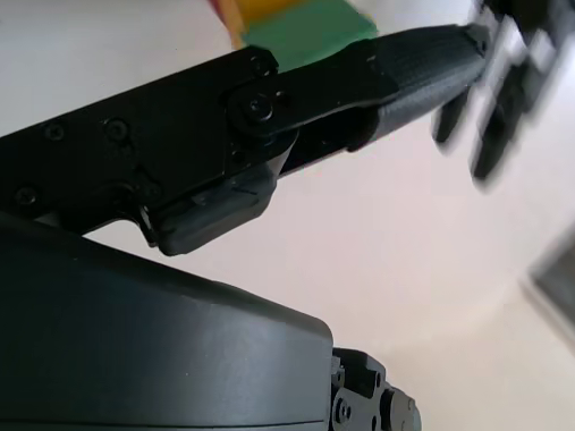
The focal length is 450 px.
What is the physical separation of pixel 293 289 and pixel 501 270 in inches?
12.49

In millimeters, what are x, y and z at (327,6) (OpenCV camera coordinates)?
(20, -103, 218)

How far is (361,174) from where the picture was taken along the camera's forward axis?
1.326 feet

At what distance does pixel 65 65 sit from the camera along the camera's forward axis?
270mm

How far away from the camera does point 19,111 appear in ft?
0.92

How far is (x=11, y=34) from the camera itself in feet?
0.82

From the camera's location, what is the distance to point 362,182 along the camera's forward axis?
1.348ft

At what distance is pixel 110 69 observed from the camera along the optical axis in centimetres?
28.0

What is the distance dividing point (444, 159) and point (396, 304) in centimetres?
23.0

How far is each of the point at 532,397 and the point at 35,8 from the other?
961 mm

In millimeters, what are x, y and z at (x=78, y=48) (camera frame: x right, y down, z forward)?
(-125, -100, 266)

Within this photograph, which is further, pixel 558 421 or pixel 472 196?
pixel 558 421

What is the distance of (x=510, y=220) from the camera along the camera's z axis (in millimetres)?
541

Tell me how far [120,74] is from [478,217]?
40.9 centimetres

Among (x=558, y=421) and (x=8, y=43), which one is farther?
(x=558, y=421)

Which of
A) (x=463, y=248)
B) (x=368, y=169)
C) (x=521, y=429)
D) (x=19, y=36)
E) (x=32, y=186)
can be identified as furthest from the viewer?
(x=521, y=429)

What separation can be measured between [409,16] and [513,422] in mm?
779

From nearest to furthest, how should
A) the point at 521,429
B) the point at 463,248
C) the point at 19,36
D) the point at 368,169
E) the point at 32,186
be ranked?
the point at 32,186 < the point at 19,36 < the point at 368,169 < the point at 463,248 < the point at 521,429

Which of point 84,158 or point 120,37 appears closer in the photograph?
point 84,158

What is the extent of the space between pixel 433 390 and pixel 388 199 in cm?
49.9

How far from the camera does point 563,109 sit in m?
0.45

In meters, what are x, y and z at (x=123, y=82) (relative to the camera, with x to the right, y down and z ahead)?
(-0.106, -0.086, 0.287)

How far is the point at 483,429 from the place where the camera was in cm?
78.5
